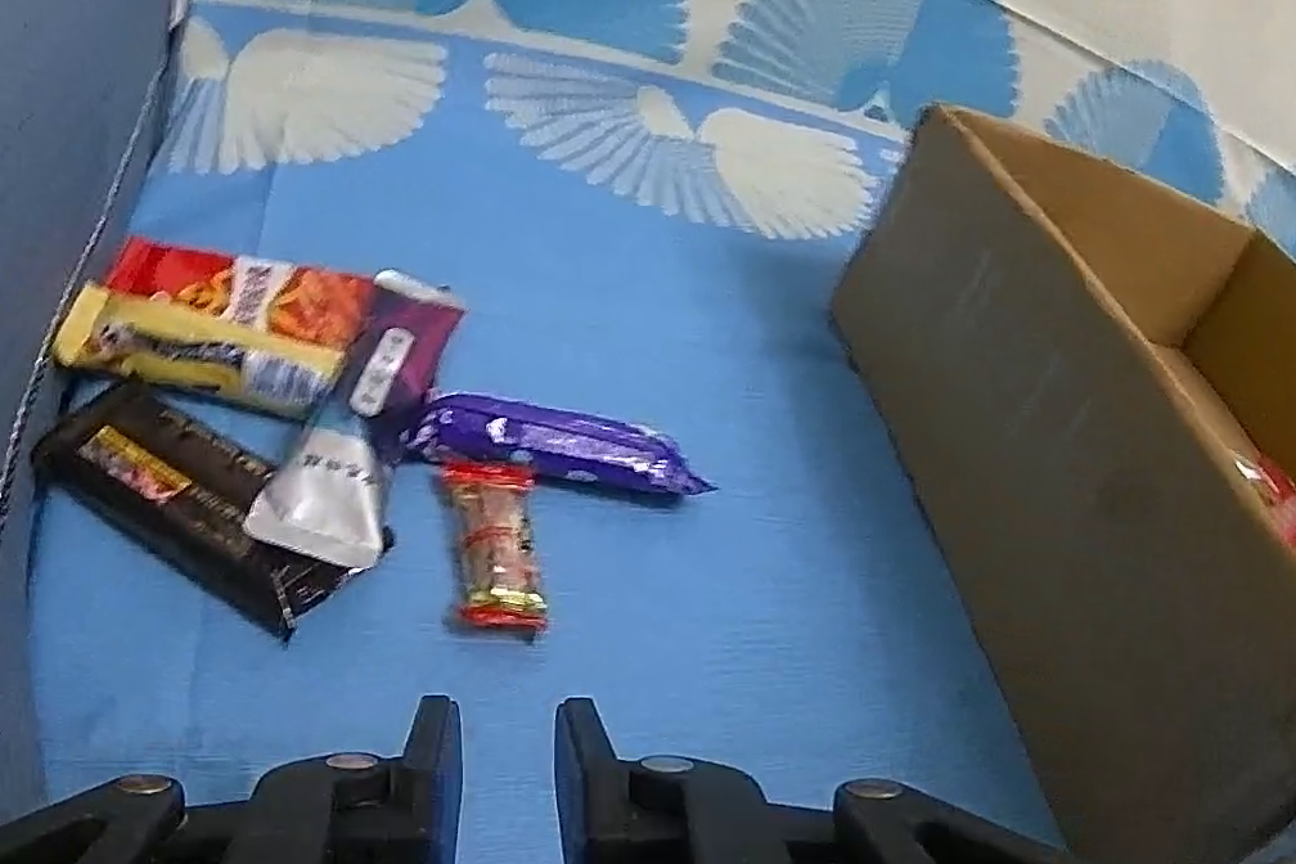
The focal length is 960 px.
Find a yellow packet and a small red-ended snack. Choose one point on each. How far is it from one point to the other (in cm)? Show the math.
Yellow packet: at (154, 340), depth: about 32.4 cm
Small red-ended snack: at (498, 566), depth: about 30.3 cm
Gap in the image plane: about 14.7 cm
Depth gap = 32.4 - 30.3 = 2.1 cm
Distance = sqrt(gap in the image plane^2 + depth gap^2) = sqrt(14.7^2 + 2.1^2) = 14.8 cm
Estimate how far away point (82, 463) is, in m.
0.291
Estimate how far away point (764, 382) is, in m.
0.431
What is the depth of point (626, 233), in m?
0.499
